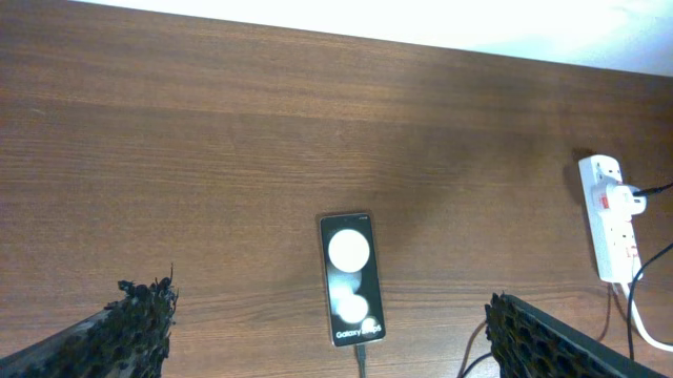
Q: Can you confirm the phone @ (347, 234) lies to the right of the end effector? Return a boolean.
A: true
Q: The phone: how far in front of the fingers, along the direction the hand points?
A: 31.8 cm
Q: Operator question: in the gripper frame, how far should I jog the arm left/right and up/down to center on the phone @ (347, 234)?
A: right by 1.4 cm, down by 18.6 cm
